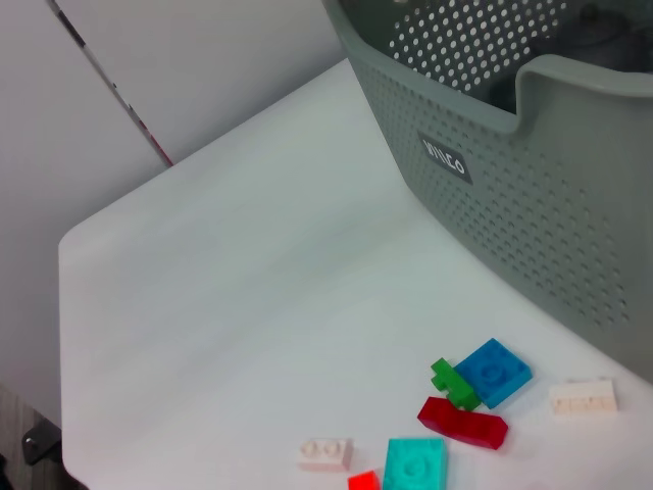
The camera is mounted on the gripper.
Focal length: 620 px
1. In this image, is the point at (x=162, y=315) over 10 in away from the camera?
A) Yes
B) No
A) Yes
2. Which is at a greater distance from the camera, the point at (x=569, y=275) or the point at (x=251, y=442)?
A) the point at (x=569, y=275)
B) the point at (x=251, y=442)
B) the point at (x=251, y=442)
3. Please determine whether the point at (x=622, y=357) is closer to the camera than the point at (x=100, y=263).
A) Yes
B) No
A) Yes
